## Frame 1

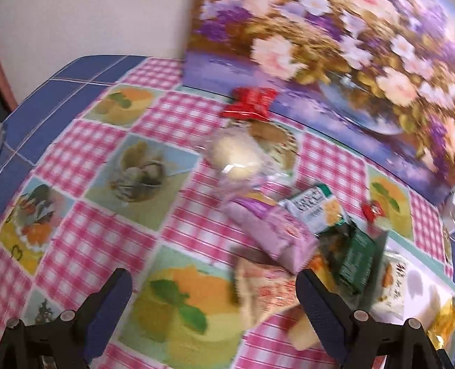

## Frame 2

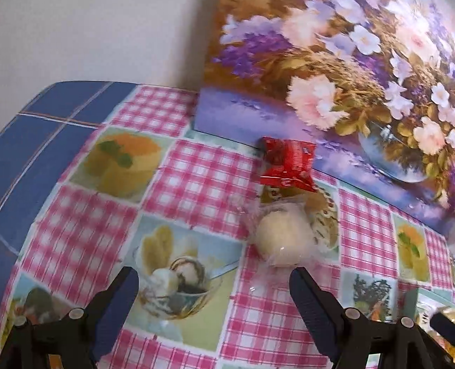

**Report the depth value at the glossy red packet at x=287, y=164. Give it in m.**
The glossy red packet at x=287, y=164 sits about 0.244m away.

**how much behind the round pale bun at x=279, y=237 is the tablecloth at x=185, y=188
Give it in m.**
Around 0.062m, I think.

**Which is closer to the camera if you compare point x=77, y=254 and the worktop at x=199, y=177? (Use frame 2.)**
Point x=77, y=254.

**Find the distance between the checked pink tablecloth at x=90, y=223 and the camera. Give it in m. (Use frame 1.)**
Depth: 0.213m.

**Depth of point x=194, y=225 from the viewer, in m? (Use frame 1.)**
Close to 0.230m.

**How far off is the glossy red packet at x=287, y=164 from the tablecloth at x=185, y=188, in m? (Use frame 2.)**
0.124m or so.

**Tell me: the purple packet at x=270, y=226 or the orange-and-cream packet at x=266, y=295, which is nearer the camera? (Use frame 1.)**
That's the orange-and-cream packet.

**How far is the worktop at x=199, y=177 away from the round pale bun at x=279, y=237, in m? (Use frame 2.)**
That's roughly 0.126m.

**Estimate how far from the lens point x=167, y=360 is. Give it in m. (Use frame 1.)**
Estimated at 0.147m.

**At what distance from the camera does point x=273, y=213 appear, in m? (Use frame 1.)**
Maybe 0.197m.

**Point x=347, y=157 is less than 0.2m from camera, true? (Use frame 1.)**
No

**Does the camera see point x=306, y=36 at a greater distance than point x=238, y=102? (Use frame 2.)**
No

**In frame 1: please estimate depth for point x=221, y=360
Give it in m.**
Maybe 0.154m.

